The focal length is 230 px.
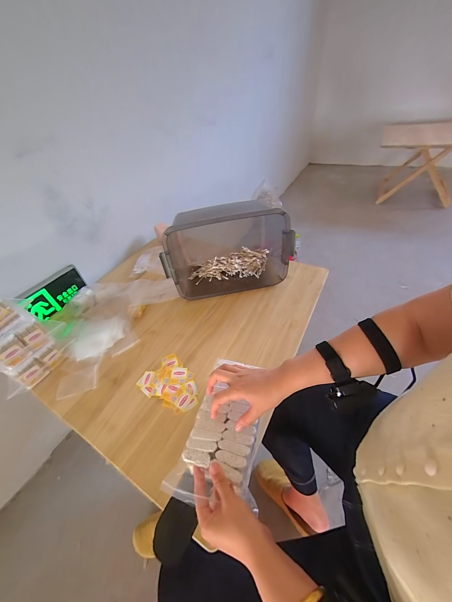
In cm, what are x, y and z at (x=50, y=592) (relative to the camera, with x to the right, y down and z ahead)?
(-54.4, 90.2, 70.1)

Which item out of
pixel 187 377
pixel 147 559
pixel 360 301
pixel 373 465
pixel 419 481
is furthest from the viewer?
pixel 360 301

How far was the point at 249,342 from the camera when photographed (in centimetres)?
63.1

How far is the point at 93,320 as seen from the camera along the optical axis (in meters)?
0.718

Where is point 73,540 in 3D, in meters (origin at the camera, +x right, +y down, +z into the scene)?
(-0.515, 0.813, 0.767)

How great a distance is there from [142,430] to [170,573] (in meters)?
0.221

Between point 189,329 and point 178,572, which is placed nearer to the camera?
point 178,572

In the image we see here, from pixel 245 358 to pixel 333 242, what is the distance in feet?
5.752

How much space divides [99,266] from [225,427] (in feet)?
2.967

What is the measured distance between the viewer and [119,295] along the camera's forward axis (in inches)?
30.42

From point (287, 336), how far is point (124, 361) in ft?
1.469

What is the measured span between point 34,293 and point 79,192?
1.246 ft

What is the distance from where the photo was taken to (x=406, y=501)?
0.186 m

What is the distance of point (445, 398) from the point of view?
0.575 feet

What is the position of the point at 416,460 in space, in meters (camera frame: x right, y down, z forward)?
(0.154, 0.129, 0.183)

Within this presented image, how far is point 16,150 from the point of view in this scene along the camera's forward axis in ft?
2.231

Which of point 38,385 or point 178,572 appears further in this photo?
point 38,385

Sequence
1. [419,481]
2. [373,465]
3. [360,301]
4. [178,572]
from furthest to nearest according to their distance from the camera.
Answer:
[360,301], [178,572], [373,465], [419,481]

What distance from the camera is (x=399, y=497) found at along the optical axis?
7.77 inches

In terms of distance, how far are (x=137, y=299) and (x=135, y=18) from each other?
62.8 cm

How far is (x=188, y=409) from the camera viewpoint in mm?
515

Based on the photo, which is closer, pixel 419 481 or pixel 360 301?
pixel 419 481

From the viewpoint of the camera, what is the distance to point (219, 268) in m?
0.844
